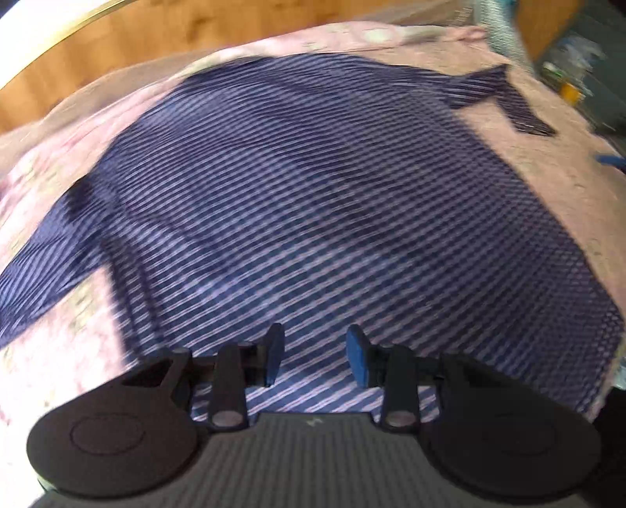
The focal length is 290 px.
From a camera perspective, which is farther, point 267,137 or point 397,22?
point 397,22

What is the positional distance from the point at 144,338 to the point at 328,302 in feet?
0.61

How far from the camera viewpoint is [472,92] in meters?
0.44

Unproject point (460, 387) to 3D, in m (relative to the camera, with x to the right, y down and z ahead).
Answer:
(0.041, 0.033, 0.069)

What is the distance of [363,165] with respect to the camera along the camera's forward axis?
34.1 cm

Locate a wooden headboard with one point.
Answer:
[129, 43]

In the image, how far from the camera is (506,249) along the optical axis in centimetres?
28.6

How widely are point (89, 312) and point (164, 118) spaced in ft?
1.15

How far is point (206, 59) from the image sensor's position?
1.601ft

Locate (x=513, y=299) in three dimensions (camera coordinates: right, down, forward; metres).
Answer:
(0.212, 0.034, 0.258)

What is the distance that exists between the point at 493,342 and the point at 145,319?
1.134 ft

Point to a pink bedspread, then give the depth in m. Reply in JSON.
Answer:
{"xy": [556, 188], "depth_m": 0.350}

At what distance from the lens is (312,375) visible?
0.23 meters

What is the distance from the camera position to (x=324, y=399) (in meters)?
0.22

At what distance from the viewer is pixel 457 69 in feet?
1.73

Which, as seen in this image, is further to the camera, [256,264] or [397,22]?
[397,22]

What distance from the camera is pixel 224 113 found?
411mm

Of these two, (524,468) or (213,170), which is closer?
(524,468)

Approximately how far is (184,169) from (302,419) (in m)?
0.38
